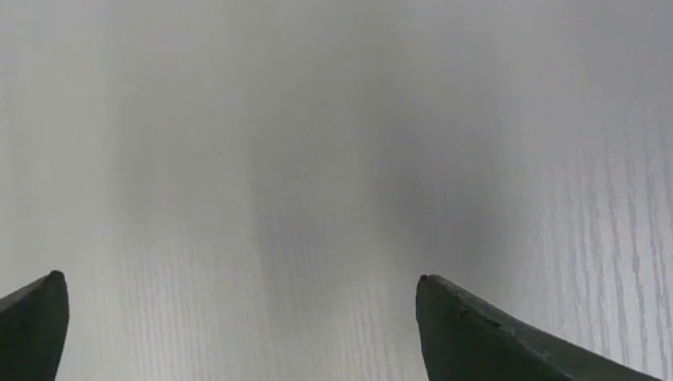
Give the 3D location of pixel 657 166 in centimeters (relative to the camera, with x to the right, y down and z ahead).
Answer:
(10.2, -0.8, 20.2)

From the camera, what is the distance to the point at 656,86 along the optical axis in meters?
0.202

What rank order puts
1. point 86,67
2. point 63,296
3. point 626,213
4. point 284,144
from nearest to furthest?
1. point 63,296
2. point 626,213
3. point 284,144
4. point 86,67

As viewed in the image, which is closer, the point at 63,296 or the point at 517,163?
the point at 63,296

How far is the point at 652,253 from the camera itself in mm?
202

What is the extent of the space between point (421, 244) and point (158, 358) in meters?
0.123

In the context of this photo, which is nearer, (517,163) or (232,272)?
(517,163)

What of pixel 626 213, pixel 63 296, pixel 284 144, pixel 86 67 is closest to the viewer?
pixel 63 296

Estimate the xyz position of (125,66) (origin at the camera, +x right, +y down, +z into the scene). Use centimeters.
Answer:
(-9.3, -5.5, 24.8)

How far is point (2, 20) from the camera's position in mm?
265

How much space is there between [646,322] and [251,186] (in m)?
0.146

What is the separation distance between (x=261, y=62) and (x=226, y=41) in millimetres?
18

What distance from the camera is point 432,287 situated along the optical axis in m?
0.142

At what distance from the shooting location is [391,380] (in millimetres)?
220

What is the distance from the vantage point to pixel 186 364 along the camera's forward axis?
240mm

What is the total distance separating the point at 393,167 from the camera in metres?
0.221

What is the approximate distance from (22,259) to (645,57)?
0.267 meters

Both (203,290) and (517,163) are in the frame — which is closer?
(517,163)

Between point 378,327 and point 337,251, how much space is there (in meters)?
0.033

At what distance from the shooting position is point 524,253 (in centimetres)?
21.1

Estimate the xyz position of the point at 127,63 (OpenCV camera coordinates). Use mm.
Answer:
(-93, -56, 248)

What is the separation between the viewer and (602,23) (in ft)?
0.677

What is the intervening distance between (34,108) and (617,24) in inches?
9.49
